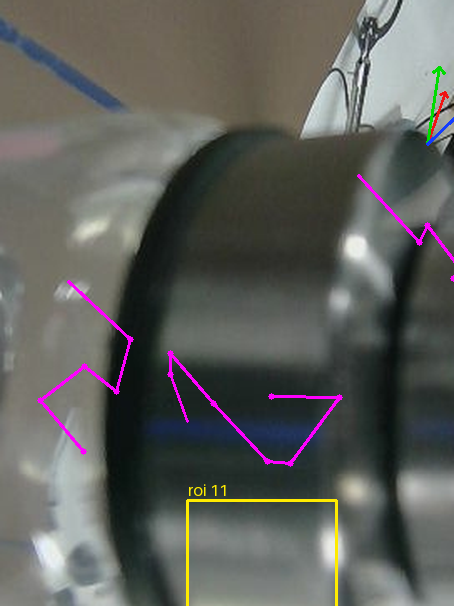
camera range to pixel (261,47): 64.7 cm
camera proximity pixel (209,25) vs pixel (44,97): Pixel (44,97)
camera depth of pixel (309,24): 68.6 cm
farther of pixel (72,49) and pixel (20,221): Pixel (72,49)
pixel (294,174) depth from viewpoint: 32.1 cm
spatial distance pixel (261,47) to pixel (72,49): 20.4 cm
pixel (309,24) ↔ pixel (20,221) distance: 47.5 cm
